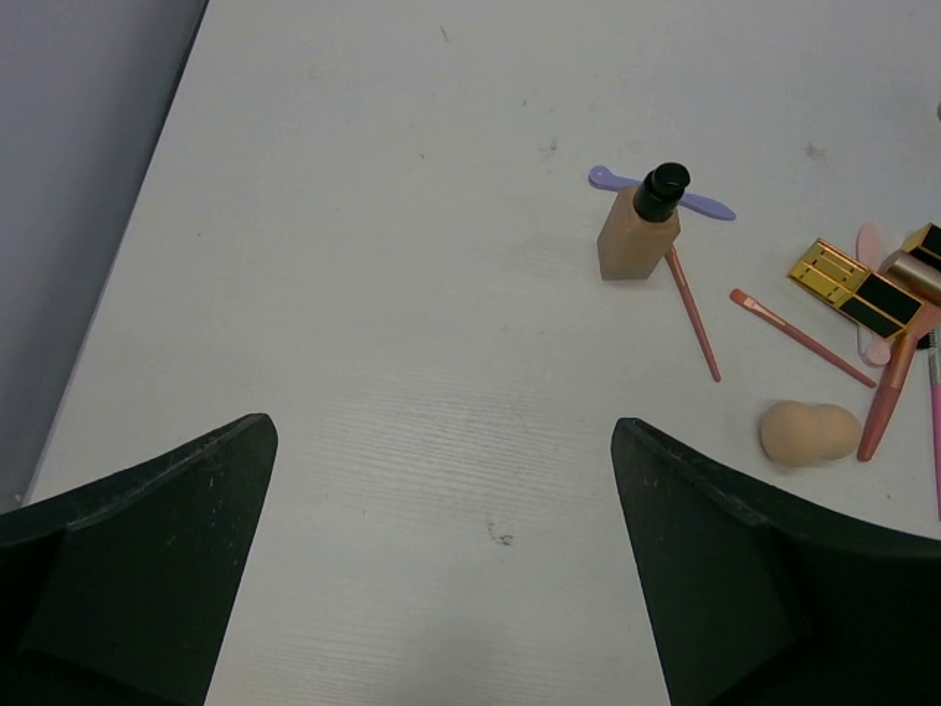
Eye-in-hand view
Taking min over x of the image's centre point and the dark cap at 657,197, which would be picked, the object or the centre? Answer in JSON.

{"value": "the centre"}

The left gripper takes the dark cap at 657,197 and the right gripper takes the tan bottle at 641,227, both held across their width. Which gripper is closed further, right arm or left arm? Answer in JSON.

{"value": "left arm"}

